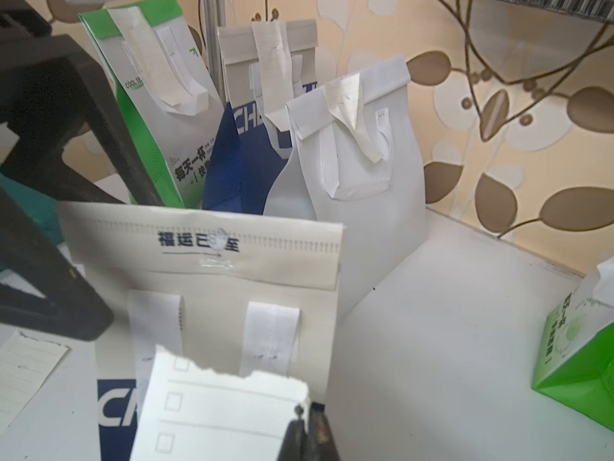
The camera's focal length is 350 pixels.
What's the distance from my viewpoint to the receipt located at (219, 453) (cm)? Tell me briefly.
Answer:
From where the picture was taken, the receipt located at (219, 453) is about 11.6 centimetres away.
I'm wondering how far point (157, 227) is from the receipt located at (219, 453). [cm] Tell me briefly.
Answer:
Point (157, 227) lies at a distance from the receipt located at (219, 453) of about 9.0 centimetres.
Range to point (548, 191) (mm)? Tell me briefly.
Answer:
Looking through the camera, point (548, 191) is about 564 millimetres away.
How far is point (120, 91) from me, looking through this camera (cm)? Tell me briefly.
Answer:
From where the picture was taken, point (120, 91) is about 48.2 centimetres away.
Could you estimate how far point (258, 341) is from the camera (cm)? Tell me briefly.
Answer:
The distance between the lens and point (258, 341) is 17.8 centimetres.
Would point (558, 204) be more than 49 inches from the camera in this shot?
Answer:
no
